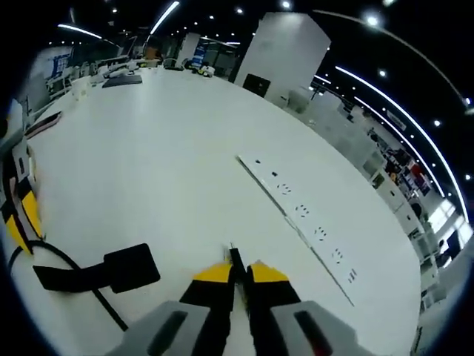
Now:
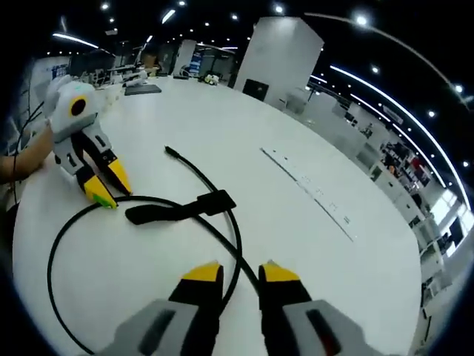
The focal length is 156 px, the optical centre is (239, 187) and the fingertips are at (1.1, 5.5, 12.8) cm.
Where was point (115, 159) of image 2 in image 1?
[29, 191]
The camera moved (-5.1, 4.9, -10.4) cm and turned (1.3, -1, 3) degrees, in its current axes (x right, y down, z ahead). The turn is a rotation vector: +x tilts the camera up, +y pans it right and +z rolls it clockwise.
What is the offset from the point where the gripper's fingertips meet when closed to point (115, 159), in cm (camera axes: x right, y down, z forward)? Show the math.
Same point in image 1: (29, 191)
Lens distortion: too large to triangulate
Estimated depth ≈ 15.4 cm
Right of the camera ≈ -16.1 cm
Down from the camera ≈ -3.7 cm
From the fingertips = (right, down, depth) − fingertips = (-16.1, -3.7, 15.4) − (1.1, 5.5, 12.8) = (-17.2, -9.2, 2.6) cm
Is that point where the fingertips would close? no
